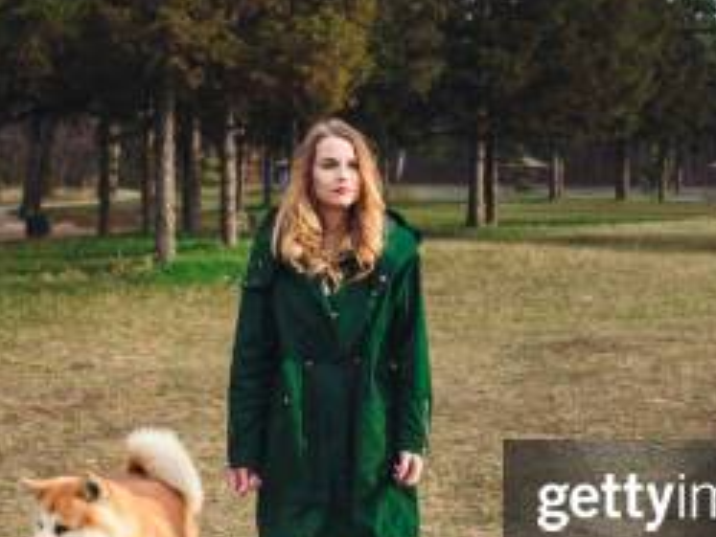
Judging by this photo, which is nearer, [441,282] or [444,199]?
[441,282]

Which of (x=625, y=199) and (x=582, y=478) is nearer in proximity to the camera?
(x=582, y=478)

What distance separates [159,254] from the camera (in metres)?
26.8

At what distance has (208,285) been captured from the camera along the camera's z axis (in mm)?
24596

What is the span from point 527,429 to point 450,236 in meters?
25.4

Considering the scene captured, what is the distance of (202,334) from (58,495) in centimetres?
1380

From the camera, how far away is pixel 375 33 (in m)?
35.2

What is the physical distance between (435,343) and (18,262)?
14.2m

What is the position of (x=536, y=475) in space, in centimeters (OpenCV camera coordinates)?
(132, 154, 1007)

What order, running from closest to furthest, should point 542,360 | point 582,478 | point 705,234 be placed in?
point 582,478 → point 542,360 → point 705,234

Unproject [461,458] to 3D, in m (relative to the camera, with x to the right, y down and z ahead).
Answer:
(0.81, 1.49, 10.65)

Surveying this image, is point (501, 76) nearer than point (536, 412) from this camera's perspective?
No

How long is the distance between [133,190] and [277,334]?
7404cm

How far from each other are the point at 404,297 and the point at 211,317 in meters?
15.5

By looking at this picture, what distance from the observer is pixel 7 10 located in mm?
25276

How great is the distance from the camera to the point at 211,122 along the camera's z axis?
31577 millimetres

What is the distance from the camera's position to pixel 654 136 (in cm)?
6376

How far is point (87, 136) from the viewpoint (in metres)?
70.8

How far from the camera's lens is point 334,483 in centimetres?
485

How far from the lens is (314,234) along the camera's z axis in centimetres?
488

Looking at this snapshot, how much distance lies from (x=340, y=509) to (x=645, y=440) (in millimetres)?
6437

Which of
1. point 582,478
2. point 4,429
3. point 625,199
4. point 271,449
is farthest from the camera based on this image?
point 625,199

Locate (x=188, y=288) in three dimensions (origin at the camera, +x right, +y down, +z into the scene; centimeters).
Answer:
(-300, 36, 2411)
